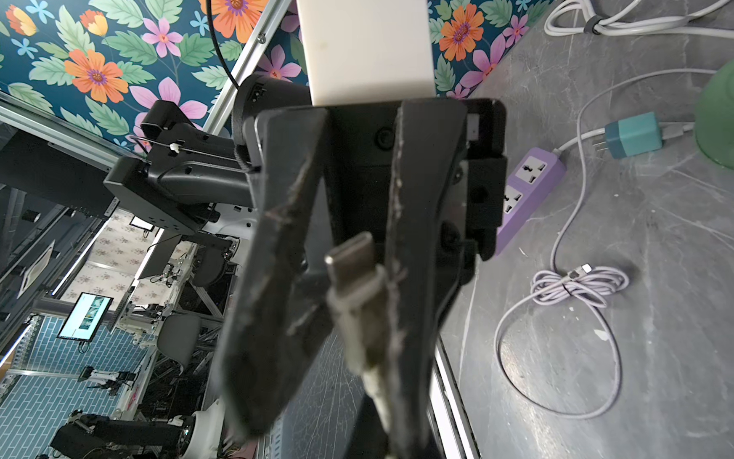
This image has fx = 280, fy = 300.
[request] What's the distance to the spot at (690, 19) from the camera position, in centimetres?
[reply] The distance from the camera to the spot at (690, 19) comes out to 31.5 cm.
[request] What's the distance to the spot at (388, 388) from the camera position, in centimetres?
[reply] The distance from the camera to the spot at (388, 388) comes out to 5.8 cm.
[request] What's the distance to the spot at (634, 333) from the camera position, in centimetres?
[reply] The distance from the camera to the spot at (634, 333) comes out to 27.1 cm.
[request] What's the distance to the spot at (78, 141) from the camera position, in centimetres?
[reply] The distance from the camera to the spot at (78, 141) comes out to 57.0 cm.
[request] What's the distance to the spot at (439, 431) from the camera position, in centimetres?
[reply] The distance from the camera to the spot at (439, 431) comes out to 39.3 cm.
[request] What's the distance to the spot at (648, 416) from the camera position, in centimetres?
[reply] The distance from the camera to the spot at (648, 416) comes out to 24.6 cm.
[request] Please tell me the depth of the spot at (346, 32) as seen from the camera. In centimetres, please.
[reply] Seen from the camera, the spot at (346, 32) lies at a depth of 9.1 cm.
